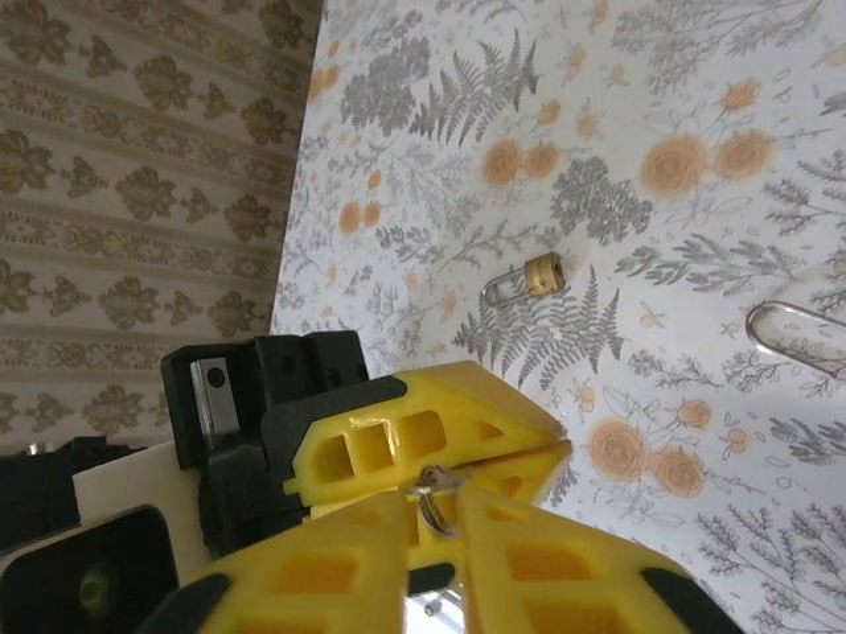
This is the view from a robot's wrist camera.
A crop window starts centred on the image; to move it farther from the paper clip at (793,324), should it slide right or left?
left
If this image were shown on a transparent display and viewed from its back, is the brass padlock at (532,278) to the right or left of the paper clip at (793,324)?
right
